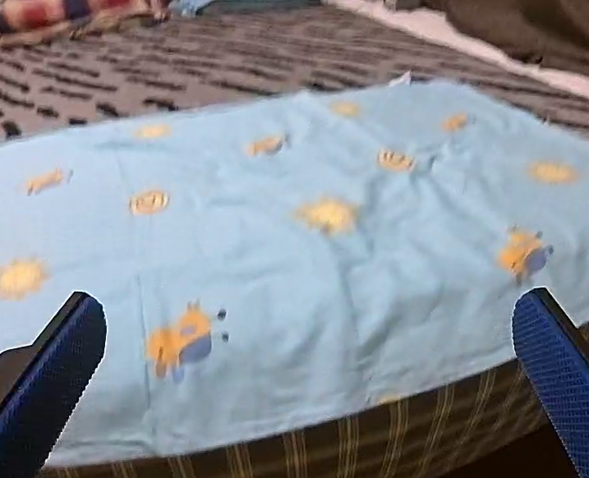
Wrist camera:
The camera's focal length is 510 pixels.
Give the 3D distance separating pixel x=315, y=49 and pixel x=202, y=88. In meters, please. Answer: 0.397 m
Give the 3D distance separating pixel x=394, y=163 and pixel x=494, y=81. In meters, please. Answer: 0.465 m
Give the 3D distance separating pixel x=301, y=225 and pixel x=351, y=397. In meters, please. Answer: 0.164 m
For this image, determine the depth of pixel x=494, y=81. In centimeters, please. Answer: 88.5 cm
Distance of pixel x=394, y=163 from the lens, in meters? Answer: 0.569 m
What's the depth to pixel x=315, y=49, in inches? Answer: 45.3 in
